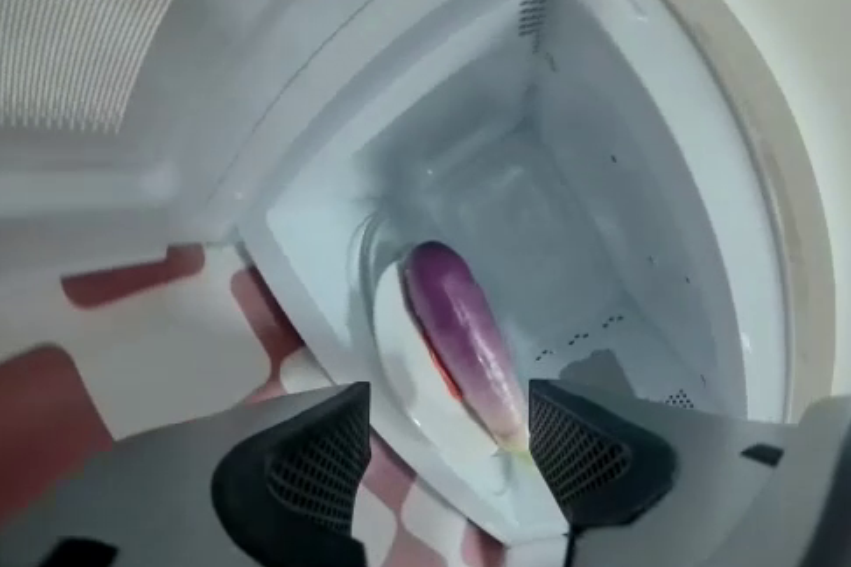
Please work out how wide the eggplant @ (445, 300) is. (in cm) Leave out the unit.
4.1
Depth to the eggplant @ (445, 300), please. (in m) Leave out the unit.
0.153
